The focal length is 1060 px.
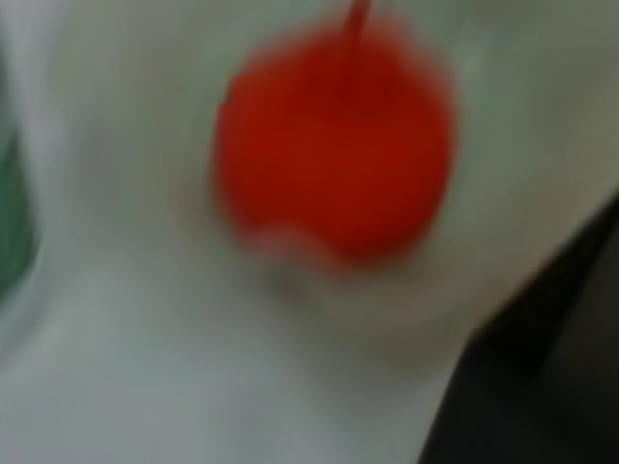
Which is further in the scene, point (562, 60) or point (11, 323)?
point (562, 60)

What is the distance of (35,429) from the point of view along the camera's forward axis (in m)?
0.332

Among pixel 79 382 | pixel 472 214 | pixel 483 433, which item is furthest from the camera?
pixel 472 214

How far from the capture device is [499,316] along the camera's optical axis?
0.790 feet

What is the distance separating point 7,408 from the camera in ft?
1.098

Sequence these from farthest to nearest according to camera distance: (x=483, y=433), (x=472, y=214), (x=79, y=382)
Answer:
(x=472, y=214) → (x=79, y=382) → (x=483, y=433)

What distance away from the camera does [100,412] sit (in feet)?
1.104

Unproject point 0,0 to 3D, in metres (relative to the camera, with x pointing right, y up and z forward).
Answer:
(-0.126, 0.094, 0.436)

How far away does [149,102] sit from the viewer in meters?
0.379

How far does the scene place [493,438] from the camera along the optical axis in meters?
0.244

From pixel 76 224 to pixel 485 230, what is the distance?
0.148m

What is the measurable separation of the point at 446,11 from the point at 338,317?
147 mm

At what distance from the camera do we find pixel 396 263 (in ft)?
1.223

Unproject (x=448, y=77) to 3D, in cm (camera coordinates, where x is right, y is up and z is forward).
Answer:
(5.6, 6.2, 42.9)

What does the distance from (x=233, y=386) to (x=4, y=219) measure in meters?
0.092

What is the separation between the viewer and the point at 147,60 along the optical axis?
382mm

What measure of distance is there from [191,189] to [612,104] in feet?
0.506

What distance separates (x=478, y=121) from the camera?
1.368 ft

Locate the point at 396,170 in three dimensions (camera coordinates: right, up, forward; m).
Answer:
(0.028, 0.020, 0.342)

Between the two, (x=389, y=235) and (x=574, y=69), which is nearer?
(x=389, y=235)

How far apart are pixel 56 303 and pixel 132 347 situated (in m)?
0.031

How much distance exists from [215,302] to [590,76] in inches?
6.36
